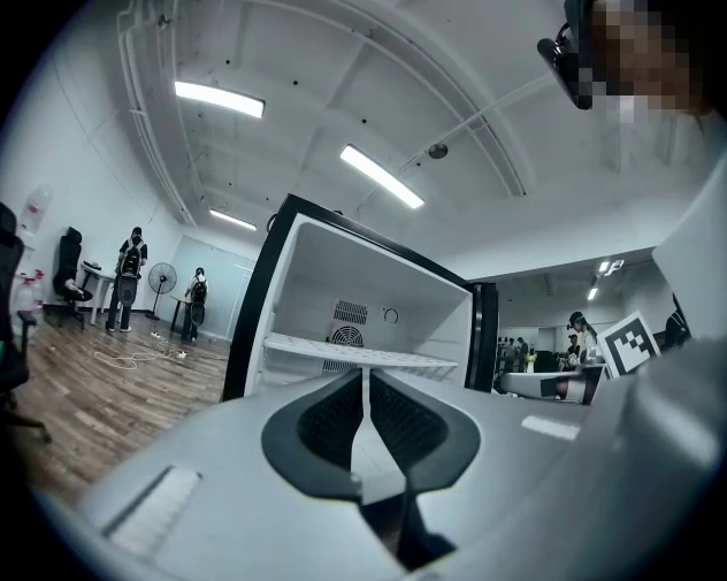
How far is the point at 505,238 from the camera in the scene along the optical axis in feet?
6.693

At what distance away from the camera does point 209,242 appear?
3617 millimetres

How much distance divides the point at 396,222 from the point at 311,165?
202.8cm

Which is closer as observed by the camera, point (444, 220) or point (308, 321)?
point (308, 321)

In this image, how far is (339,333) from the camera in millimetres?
404

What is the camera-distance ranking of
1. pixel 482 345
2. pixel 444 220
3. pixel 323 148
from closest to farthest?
pixel 482 345, pixel 323 148, pixel 444 220

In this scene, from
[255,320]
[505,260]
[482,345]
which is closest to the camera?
[255,320]

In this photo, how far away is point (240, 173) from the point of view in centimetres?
277.6

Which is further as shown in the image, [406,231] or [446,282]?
[406,231]

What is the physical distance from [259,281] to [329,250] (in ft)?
0.379

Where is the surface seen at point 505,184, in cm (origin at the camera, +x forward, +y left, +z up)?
(181.4, -205.0, 151.9)

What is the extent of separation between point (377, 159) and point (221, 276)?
4.379 meters

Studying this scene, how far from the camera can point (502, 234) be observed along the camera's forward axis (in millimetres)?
2096

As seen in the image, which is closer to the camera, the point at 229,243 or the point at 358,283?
the point at 358,283

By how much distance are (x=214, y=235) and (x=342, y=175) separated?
3786 millimetres

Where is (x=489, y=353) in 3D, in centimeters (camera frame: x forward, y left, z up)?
(28.9, -25.0, -12.8)

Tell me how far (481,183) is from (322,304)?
3077 millimetres

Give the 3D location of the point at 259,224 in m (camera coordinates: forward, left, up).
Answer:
(4.251, 2.918, 1.815)

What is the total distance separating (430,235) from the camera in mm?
3296

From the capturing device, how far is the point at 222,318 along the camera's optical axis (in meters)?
3.520

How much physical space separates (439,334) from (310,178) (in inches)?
141.85

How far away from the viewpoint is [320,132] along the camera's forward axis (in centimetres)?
197.4

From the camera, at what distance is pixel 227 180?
115.20 inches
